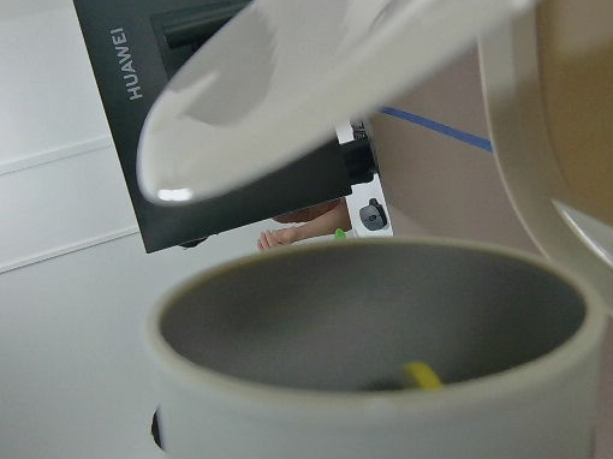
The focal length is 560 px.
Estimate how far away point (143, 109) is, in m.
0.797
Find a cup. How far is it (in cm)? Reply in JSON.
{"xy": [283, 349], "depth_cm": 13.8}
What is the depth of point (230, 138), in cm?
14.9
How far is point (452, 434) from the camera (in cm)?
7.5
